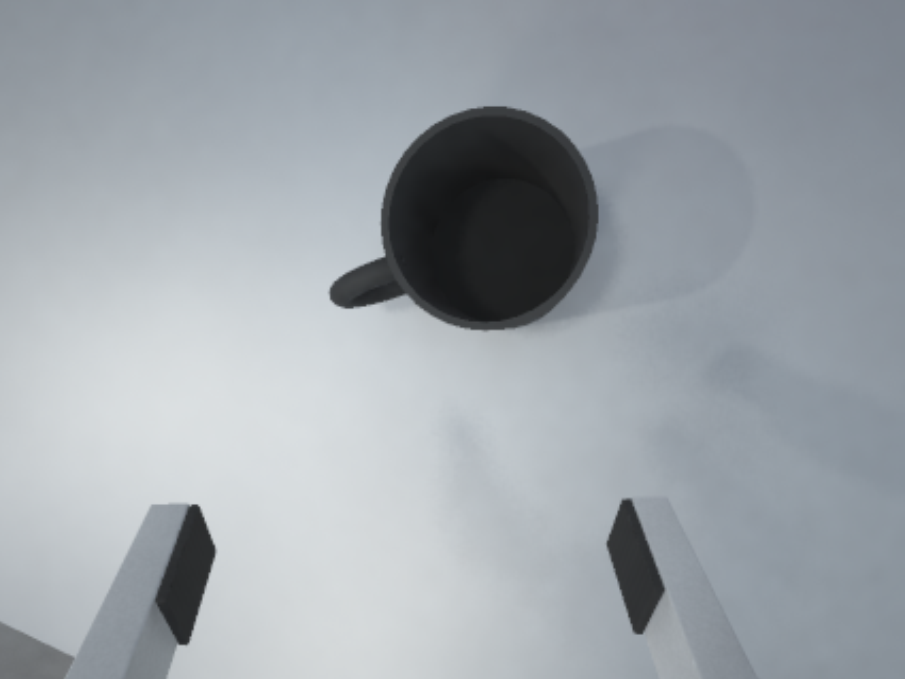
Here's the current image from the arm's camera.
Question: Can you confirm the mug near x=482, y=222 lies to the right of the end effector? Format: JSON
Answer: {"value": true}

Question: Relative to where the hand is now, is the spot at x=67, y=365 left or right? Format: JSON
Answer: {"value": "left"}

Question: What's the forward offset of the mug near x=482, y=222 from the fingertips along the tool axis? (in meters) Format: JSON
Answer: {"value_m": 0.194}

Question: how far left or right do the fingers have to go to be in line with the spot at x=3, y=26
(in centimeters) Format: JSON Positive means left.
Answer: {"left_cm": 22.7}

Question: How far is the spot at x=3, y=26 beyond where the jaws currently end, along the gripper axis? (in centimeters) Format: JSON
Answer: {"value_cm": 30.9}

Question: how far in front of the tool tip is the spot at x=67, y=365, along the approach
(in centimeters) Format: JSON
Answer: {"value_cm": 20.1}

